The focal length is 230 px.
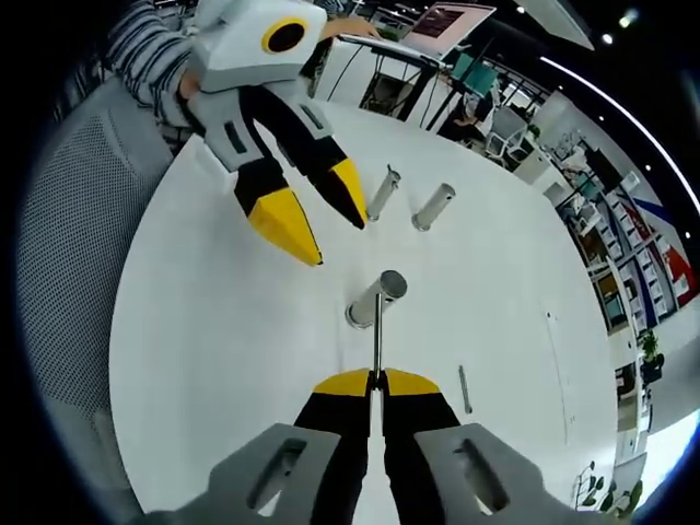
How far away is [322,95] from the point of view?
149.4 centimetres

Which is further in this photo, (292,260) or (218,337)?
(292,260)

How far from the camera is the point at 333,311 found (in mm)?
190

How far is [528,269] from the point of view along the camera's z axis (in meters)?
0.354

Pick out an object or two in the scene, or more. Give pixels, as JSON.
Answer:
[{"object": "upright metal pin", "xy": [370, 298]}, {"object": "cotter pin", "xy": [376, 327]}]

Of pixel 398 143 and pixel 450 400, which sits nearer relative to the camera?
pixel 450 400

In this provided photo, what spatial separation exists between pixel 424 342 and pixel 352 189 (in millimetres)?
151

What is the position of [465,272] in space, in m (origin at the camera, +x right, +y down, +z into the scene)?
(0.128, 0.007, 0.274)

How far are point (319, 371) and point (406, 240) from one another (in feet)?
0.562

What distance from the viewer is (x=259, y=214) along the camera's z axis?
10.8 centimetres

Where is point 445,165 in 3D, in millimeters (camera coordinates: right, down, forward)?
(165, -206, 416)

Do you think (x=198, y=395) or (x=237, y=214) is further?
(x=237, y=214)

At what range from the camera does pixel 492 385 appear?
0.206 metres

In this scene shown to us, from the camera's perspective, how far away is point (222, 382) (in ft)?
0.422

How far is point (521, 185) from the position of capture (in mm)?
623

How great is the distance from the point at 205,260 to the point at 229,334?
0.226ft

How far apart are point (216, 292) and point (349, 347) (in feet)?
0.389

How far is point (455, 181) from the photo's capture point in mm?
396
